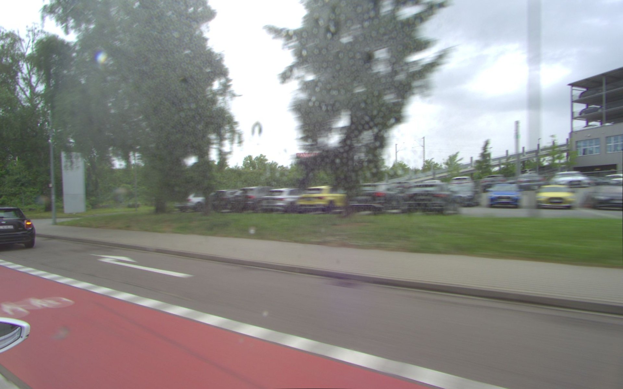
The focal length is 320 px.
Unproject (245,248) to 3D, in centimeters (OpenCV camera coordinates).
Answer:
(-192, 135, 923)

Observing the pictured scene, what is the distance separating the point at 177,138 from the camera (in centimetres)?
1340

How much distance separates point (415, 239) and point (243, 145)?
17.5 m

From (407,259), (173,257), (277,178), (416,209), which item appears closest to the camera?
(407,259)

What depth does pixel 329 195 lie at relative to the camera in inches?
630

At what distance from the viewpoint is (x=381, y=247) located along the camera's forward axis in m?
8.46

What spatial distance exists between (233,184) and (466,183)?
3716 centimetres

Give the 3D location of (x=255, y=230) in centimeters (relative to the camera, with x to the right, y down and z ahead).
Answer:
(-206, 106, 1174)

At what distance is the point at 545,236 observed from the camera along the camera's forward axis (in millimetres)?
7433

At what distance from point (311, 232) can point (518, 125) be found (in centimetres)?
3413

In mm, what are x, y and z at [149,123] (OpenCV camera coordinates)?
(-7334, -3332, 14364)

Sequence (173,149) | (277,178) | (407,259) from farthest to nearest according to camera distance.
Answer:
(277,178)
(173,149)
(407,259)

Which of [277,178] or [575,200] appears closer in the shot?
[575,200]

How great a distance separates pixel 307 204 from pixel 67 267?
10.1 meters

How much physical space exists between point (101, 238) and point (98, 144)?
723 centimetres

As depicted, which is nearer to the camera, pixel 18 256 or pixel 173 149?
pixel 18 256

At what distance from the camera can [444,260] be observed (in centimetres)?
702

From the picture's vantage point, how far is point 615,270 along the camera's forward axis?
19.1 ft

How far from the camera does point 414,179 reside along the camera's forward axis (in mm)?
58625

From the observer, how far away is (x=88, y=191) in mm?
38373

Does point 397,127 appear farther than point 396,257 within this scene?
Yes

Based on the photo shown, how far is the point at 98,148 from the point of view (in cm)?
1717

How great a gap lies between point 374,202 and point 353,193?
3992 mm
